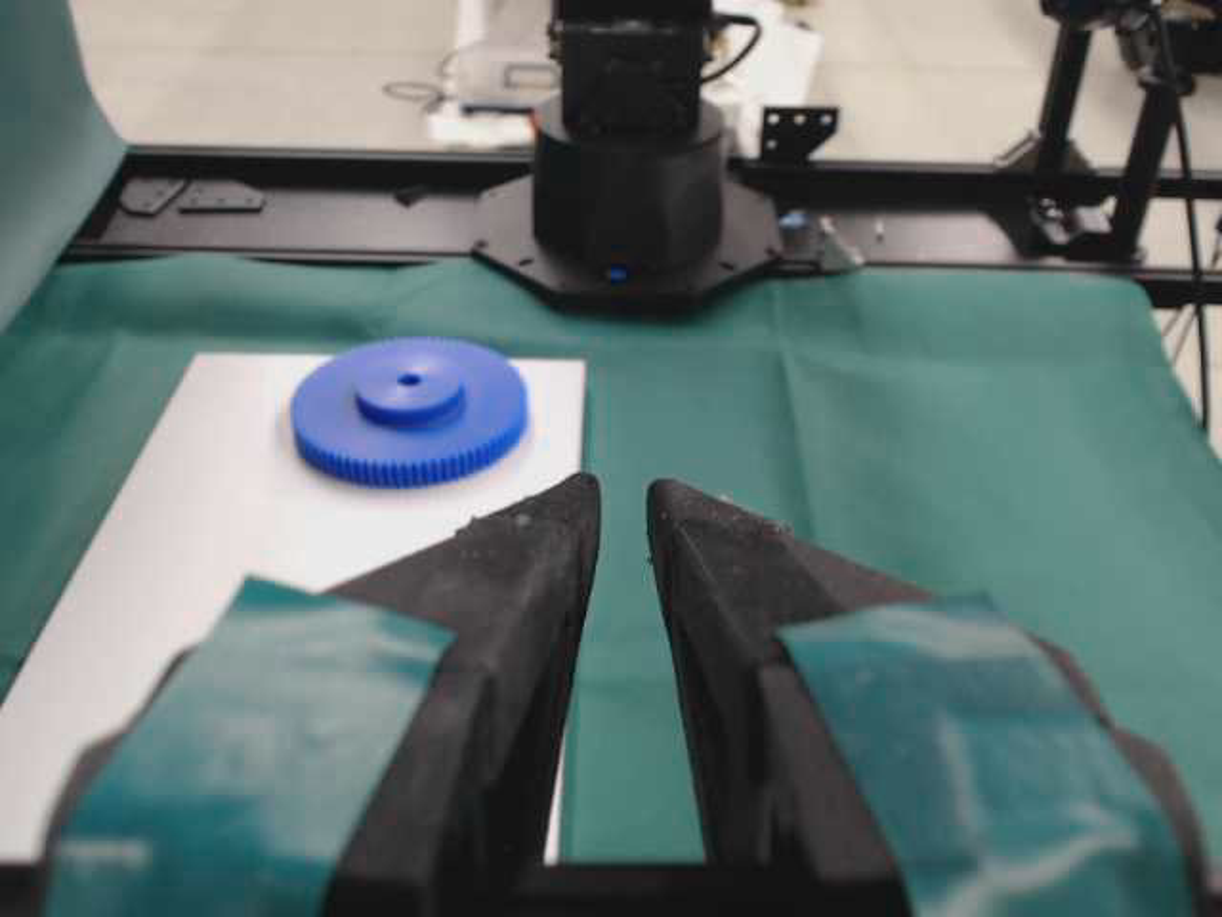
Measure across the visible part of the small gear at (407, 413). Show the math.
Actual span ≈ 12.2 cm
Endpoints: (291, 413), (526, 413)
Span in the image = 526 - 291 = 235 px
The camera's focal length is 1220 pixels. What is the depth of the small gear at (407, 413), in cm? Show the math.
Depth = focal length * actual span / span in the image = 1220 * 12.2 / 235 = 63.3 cm
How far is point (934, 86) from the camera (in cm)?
374.3
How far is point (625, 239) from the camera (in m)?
0.776
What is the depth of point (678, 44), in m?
0.727
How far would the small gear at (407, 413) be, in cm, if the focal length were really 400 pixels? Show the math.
Depth = focal length * actual span / span in the image = 400 * 12.2 / 235 = 20.8 cm
